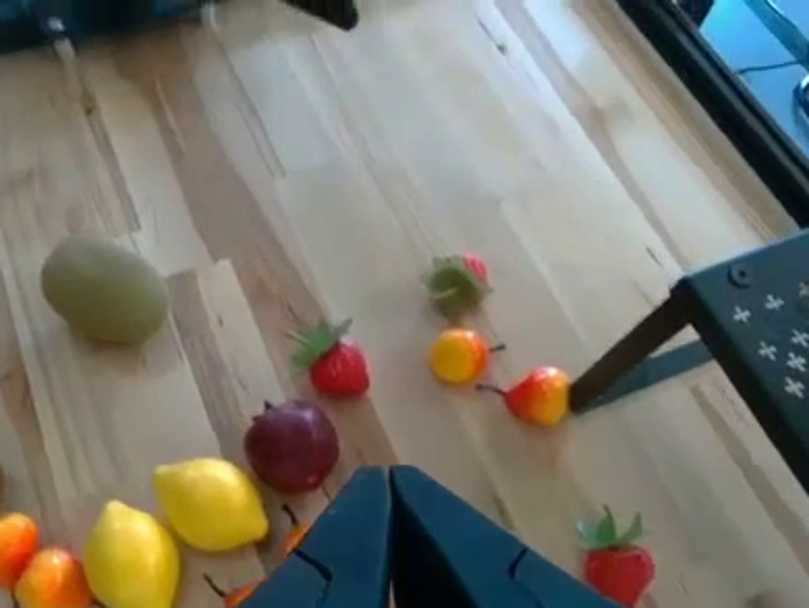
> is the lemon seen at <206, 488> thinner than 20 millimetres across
no
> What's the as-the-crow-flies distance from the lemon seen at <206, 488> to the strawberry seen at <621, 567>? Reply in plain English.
Roughly 204 millimetres.
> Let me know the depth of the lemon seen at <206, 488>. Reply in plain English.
Depth: 321 millimetres.
